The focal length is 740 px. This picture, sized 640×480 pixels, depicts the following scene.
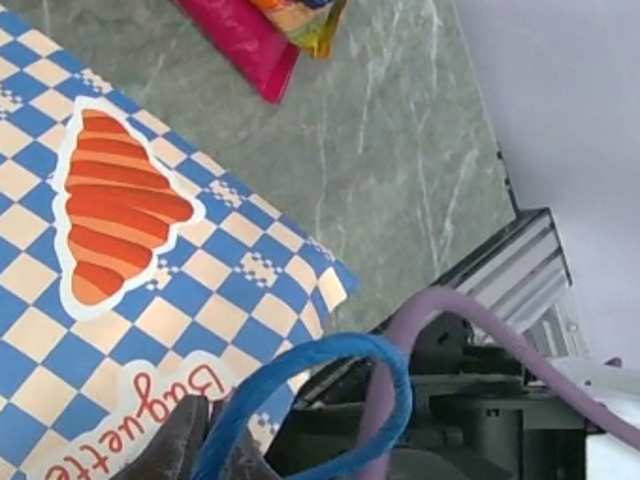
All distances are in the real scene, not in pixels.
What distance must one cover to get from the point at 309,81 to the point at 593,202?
1.180 feet

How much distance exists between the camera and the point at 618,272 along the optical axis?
2.678 ft

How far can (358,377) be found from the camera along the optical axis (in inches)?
22.90

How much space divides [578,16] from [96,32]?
1.516 ft

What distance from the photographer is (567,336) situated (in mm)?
851

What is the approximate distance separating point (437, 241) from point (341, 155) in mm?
141

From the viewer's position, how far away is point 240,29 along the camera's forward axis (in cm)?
52.5

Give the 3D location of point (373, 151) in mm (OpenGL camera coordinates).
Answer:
(44, 74, -654)

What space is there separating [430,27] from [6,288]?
0.600m

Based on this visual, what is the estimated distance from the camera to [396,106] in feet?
2.232

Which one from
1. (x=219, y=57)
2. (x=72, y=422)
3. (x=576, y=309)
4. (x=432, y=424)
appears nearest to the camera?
(x=72, y=422)

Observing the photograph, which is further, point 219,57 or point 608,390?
point 219,57

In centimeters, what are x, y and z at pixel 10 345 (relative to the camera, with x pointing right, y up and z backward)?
(-8.0, -2.7, -18.1)

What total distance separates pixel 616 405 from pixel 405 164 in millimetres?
407

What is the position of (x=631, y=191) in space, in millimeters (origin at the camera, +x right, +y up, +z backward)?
(306, 46, -771)

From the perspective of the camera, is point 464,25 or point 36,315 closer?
point 36,315

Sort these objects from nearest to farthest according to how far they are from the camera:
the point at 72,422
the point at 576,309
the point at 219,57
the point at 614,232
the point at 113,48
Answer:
1. the point at 72,422
2. the point at 113,48
3. the point at 219,57
4. the point at 614,232
5. the point at 576,309

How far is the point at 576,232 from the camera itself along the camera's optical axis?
2.718 feet

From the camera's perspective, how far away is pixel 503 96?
0.816m

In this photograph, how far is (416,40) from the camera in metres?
0.707

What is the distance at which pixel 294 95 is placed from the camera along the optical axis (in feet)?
1.955

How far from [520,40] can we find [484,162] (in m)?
0.126

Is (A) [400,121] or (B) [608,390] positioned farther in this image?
(A) [400,121]
